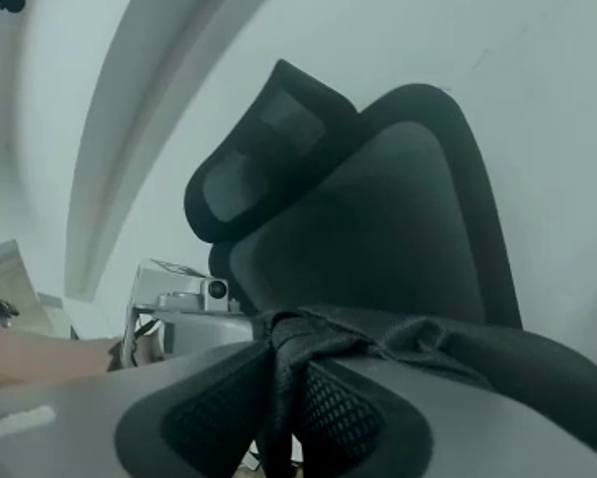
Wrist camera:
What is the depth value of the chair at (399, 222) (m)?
0.331

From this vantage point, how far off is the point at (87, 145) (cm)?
56.6

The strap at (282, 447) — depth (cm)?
9.7

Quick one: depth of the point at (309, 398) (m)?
0.089

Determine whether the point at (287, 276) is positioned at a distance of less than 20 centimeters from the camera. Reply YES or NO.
NO

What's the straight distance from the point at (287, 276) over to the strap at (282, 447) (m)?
0.354

